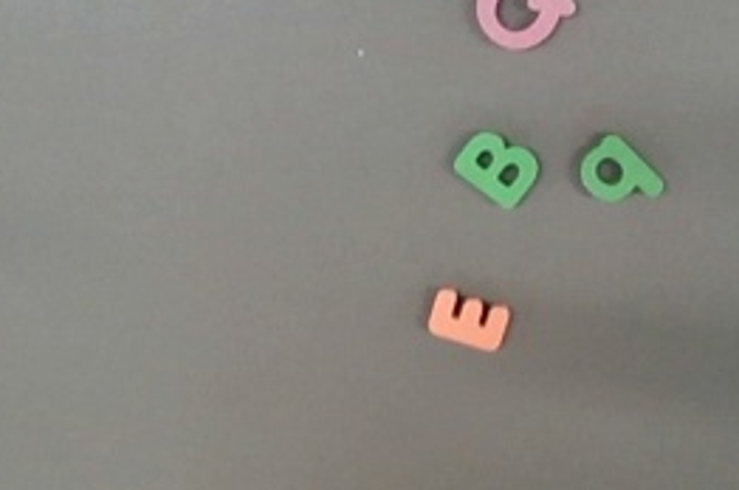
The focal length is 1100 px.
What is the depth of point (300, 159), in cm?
46.2
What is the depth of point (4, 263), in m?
0.476
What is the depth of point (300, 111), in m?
0.458
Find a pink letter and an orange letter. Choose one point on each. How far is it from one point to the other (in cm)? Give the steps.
Pink letter: pixel (523, 15), depth ≈ 44.6 cm
Orange letter: pixel (469, 322), depth ≈ 46.5 cm
Gap across the image ≈ 12.9 cm
Depth gap = 46.5 − 44.6 = 1.9 cm
Total distance = √(gap across the image² + depth gap²) = √(12.9² + 1.9²) = 13.0 cm
